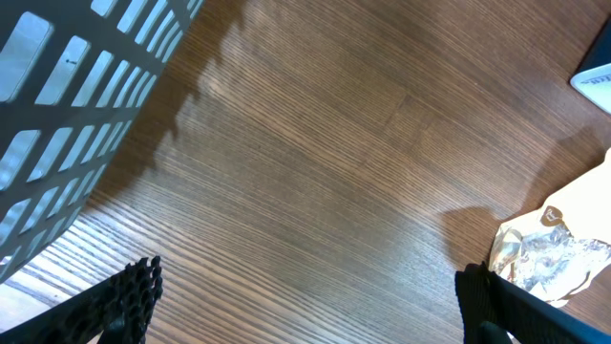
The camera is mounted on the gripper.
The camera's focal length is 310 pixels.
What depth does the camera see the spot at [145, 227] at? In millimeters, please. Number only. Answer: 279
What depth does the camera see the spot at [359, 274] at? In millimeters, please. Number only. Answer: 320
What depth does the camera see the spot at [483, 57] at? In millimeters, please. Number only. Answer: 309
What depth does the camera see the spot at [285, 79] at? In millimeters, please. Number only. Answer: 280
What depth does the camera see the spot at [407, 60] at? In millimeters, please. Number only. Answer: 296
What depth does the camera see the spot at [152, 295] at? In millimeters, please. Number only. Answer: 96
